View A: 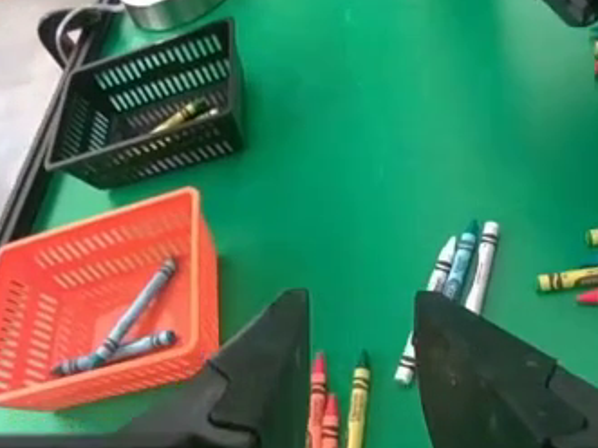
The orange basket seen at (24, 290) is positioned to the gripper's left.
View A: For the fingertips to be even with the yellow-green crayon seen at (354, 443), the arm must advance 5.7 inches.
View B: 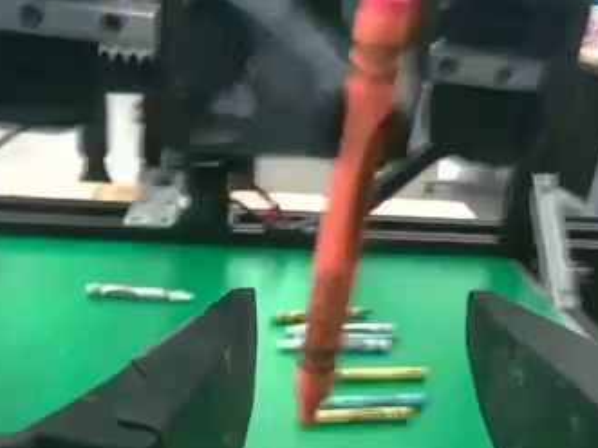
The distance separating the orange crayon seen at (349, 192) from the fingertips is 1.0 inches.
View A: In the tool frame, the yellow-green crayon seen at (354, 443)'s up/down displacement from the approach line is 6.2 inches down.
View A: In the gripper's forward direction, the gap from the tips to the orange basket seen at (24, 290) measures 10.3 inches.
